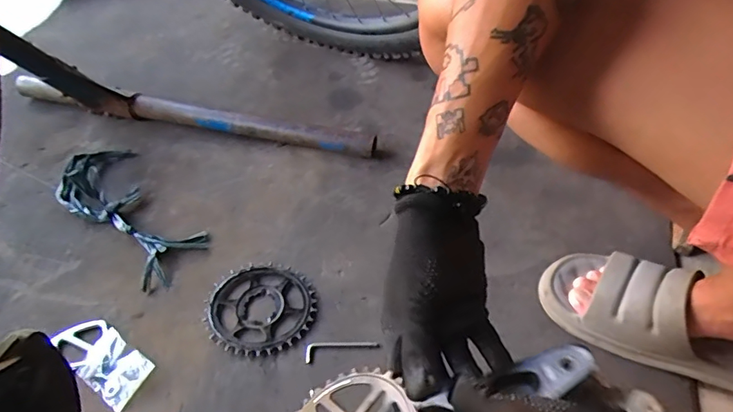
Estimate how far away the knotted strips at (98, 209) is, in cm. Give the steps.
Opposite edges: (64, 169), (169, 282)
Actual size ≈ 22.0 cm
Size in the image = √((169 − 64)² + (282 − 169)²) = 154 px
Focal length ≈ 490 px
Distance from the camera = focal length × actual size / size in the image = 490 × 22.0 / 154 = 70.0 cm
